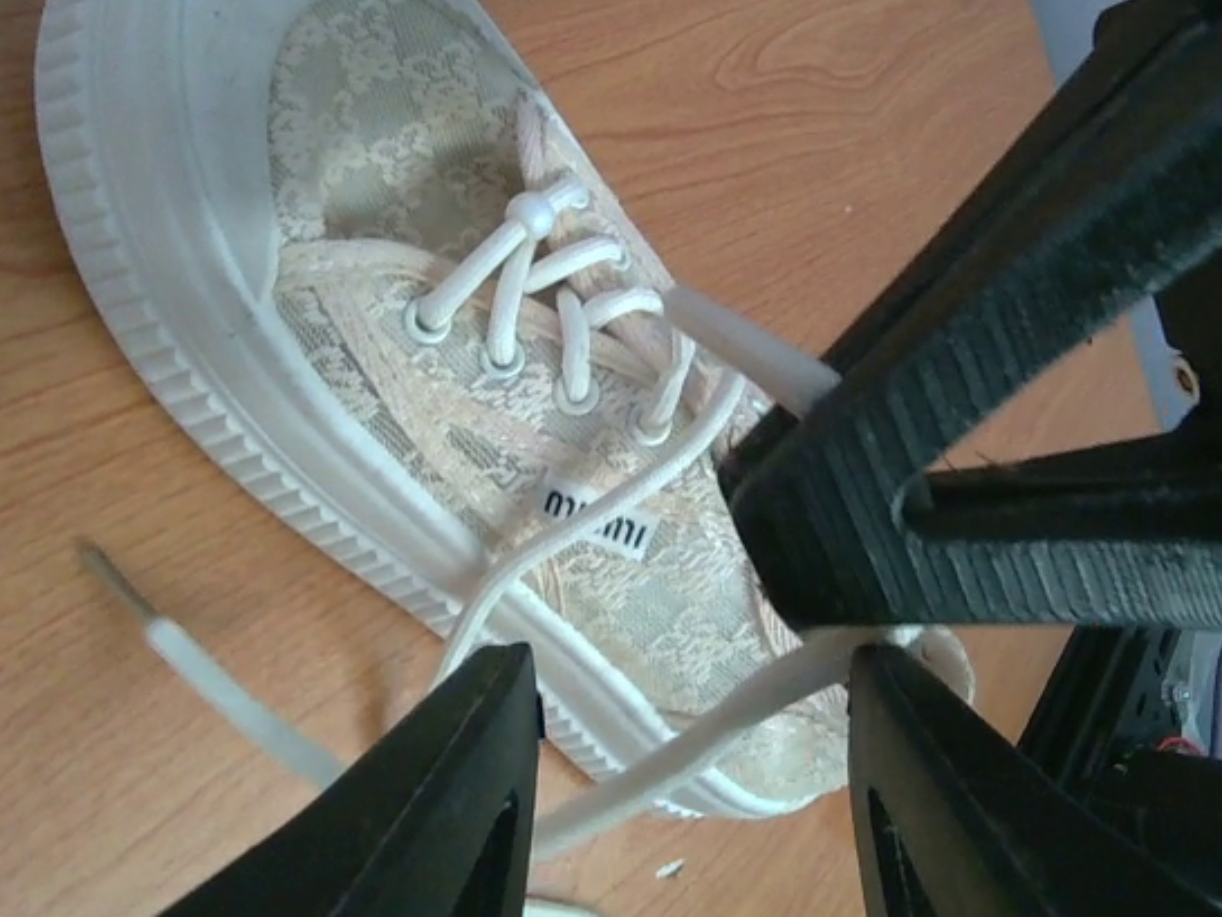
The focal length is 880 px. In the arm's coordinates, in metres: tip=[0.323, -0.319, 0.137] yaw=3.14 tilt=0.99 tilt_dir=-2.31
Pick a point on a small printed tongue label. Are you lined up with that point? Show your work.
Small printed tongue label: at (631, 534)
Where the gripper would land if lowered vertically: (266, 646)
Offset right in the image ≈ 0.045 m
Offset up in the image ≈ 0.022 m
Image right, in the arm's axes = (cos(yaw), sin(yaw)) = (cos(3.14), sin(3.14)) = (-1.000, 0.002)
Image up, in the arm's axes = (-sin(yaw), cos(yaw)) = (-0.002, -1.000)
Move = offset right × image right + offset up × image up = 0.045 × (-1.000, 0.002) + 0.022 × (-0.002, -1.000) = (-0.045, -0.022) m
New position = tip + move = (0.323, -0.319) + (-0.045, -0.022) = (0.278, -0.341) m
Distance to move = √((-0.045)² + (-0.022)²) = 0.050 m
Lined up (within 0.02 m)? 0.050 ≥ 0.02, so no
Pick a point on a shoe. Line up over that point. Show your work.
Shoe: at (355, 254)
Where the gripper would land if lowered vertically: (266, 646)
Offset right in the image ≈ -0.010 m, after correcting for the viewing angle (in raw pixels, the point is right of the landing spot)
Offset up in the image ≈ 0.069 m
Image right, in the arm's axes = (cos(yaw), sin(yaw)) = (cos(3.14), sin(3.14)) = (-1.000, 0.002)
Image up, in the arm's axes = (-sin(yaw), cos(yaw)) = (-0.002, -1.000)
Move = offset right × image right + offset up × image up = -0.010 × (-1.000, 0.002) + 0.069 × (-0.002, -1.000) = (0.010, -0.069) m
New position = tip + move = (0.323, -0.319) + (0.010, -0.069) = (0.333, -0.388) m
Distance to move = √(0.010² + (-0.069)²) = 0.070 m
Lined up to begin with (within 0.02 m)? 0.070 ≥ 0.02, so no
